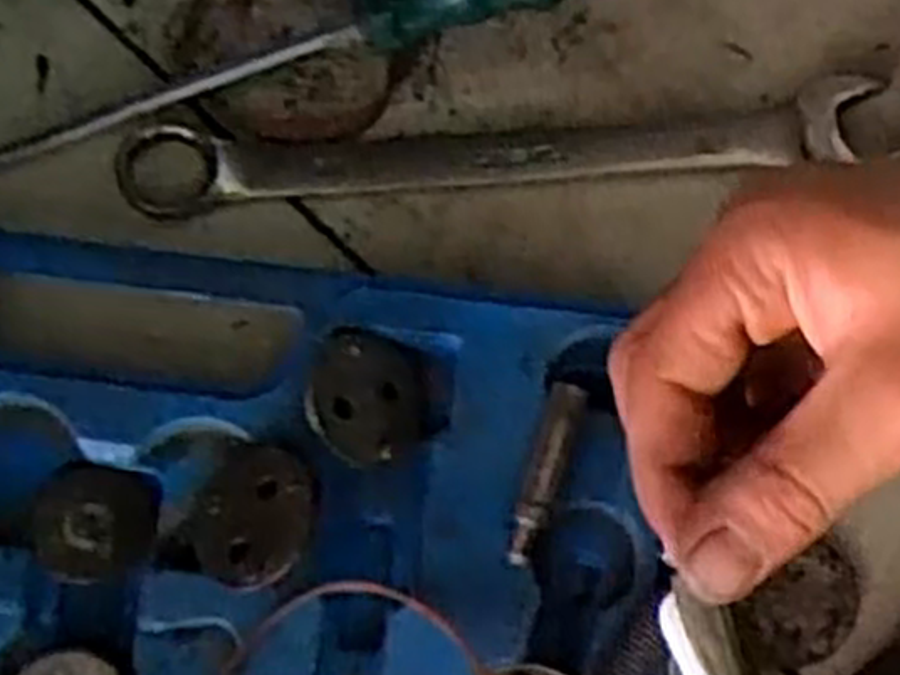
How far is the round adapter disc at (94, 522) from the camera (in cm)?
40.0
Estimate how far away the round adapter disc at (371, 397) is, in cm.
40.6
